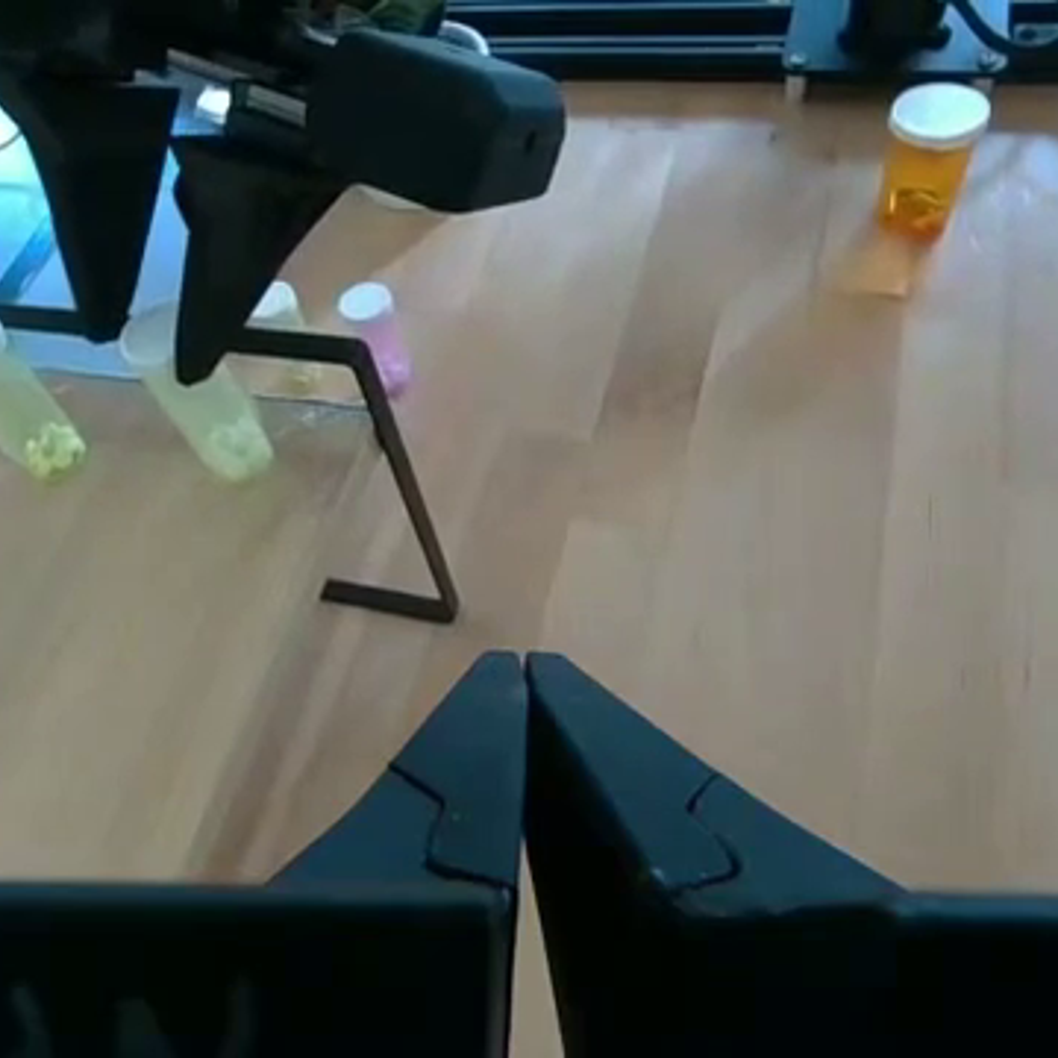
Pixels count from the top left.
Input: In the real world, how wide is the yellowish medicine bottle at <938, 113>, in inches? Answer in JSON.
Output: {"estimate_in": 1.6}
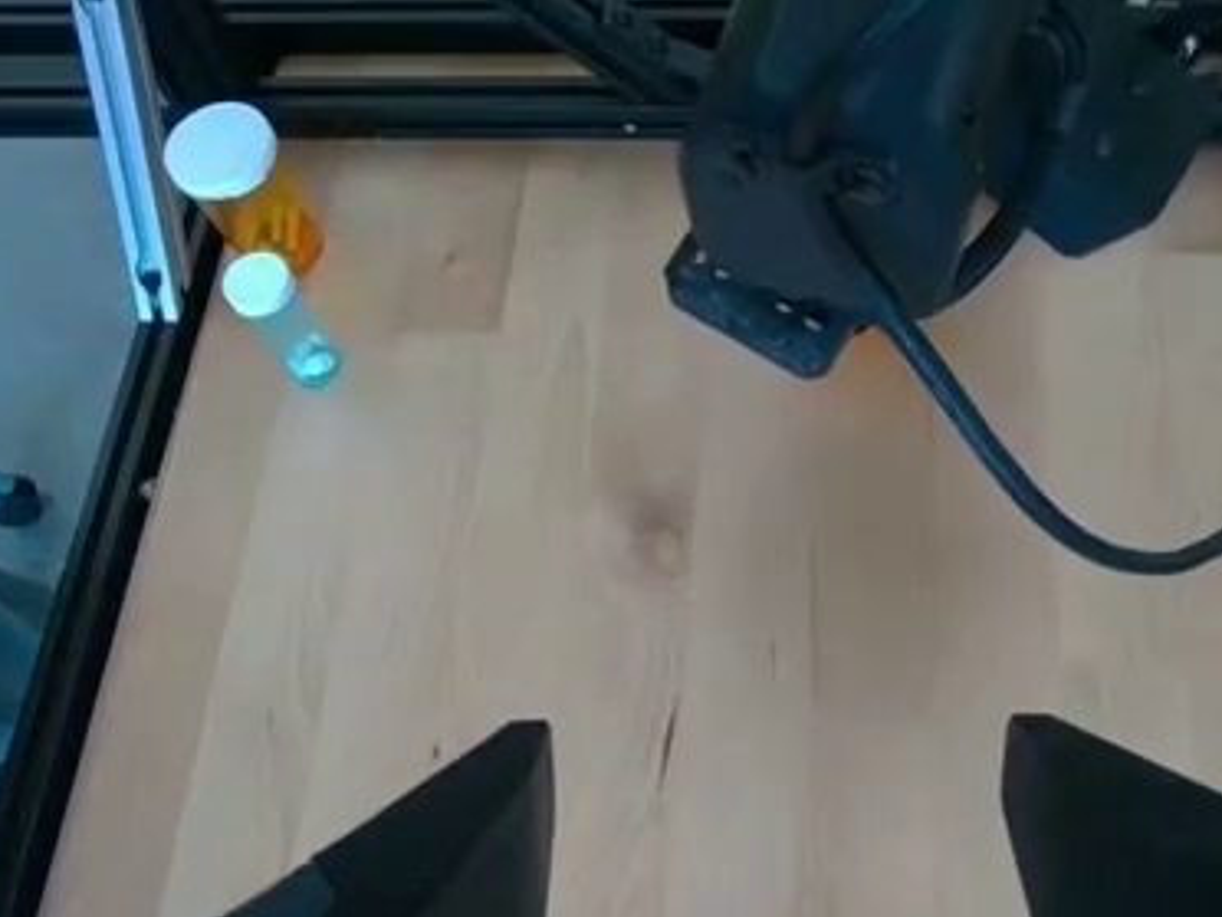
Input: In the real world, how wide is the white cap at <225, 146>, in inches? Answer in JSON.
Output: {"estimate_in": 1.8}
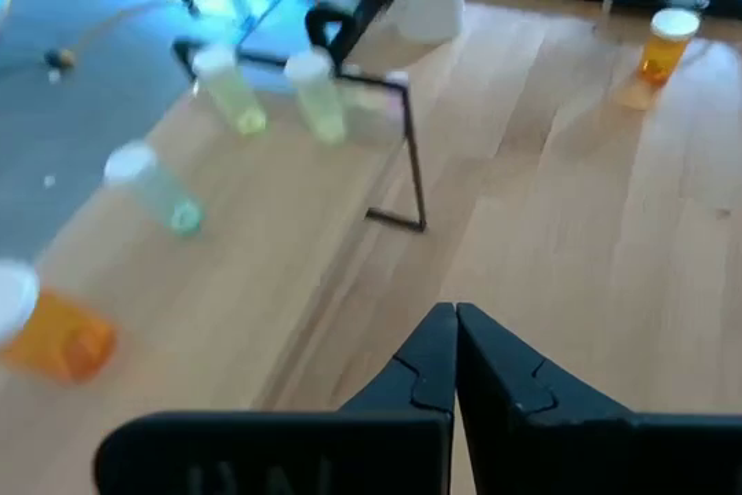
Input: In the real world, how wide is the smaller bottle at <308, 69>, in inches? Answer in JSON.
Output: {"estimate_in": 1.0}
